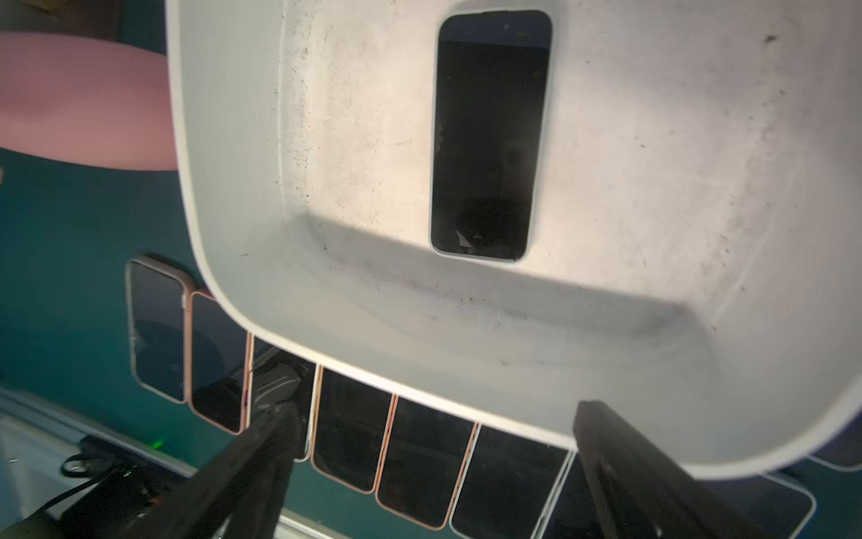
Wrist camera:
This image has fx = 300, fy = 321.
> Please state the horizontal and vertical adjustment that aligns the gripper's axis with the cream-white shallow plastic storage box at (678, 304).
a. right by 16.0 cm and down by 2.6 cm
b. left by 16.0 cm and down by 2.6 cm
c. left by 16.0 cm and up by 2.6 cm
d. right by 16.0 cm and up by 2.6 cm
a. right by 16.0 cm and down by 2.6 cm
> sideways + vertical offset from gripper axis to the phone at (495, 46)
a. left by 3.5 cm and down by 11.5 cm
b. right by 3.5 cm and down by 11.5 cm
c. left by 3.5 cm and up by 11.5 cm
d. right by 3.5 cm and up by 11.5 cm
d. right by 3.5 cm and up by 11.5 cm
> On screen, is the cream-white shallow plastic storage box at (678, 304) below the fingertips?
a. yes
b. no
b. no
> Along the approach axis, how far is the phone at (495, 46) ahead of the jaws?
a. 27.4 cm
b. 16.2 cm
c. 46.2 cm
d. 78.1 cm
b. 16.2 cm
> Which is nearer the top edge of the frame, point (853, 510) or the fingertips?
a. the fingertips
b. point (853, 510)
a. the fingertips
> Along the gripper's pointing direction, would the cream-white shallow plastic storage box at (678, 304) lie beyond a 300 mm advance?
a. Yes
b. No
b. No
